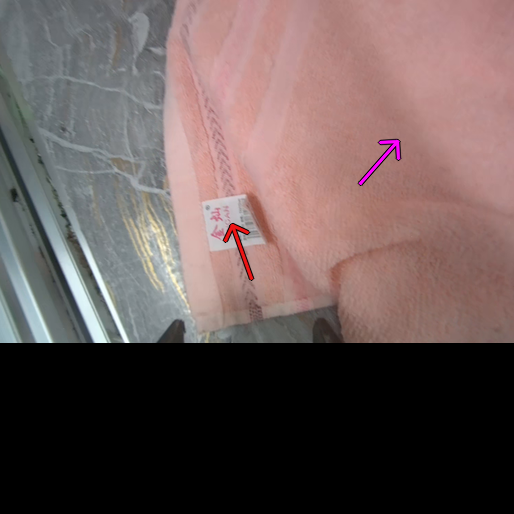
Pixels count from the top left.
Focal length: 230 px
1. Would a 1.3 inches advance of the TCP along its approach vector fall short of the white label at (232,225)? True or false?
True.
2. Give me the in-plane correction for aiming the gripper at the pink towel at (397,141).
It needs 3.0 inches to the right and 2.4 inches up.
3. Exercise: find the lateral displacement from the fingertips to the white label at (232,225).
My estimate is 0.3 inches to the left.
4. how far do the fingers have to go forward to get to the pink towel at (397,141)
Looks like 2.0 inches.
